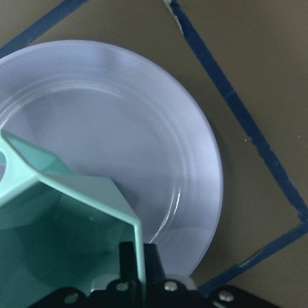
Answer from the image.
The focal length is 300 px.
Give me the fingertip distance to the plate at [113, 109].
I estimate 113 millimetres.
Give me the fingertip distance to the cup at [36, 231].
I estimate 89 millimetres.
